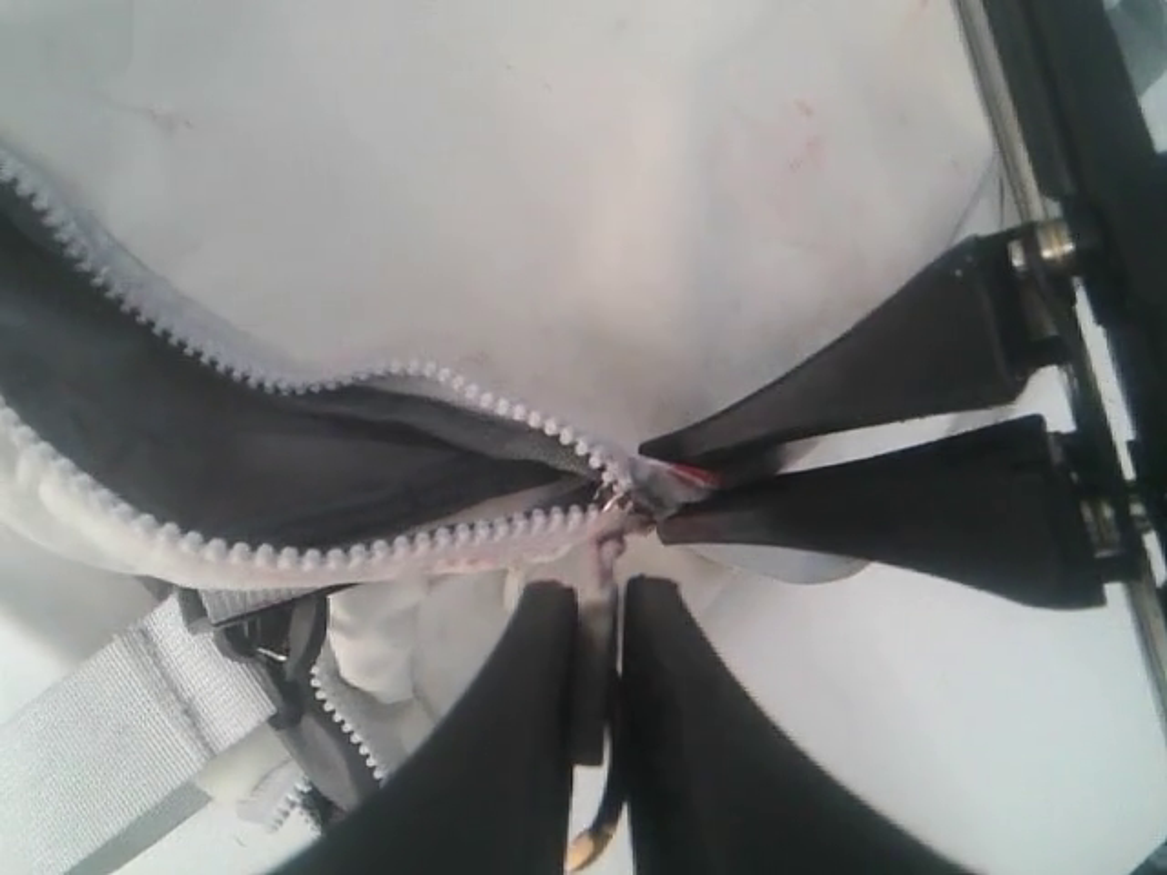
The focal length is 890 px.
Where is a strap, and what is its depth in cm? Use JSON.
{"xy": [95, 755], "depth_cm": 23.5}
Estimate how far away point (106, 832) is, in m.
0.23
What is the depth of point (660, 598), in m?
0.11
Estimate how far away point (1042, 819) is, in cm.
36.7
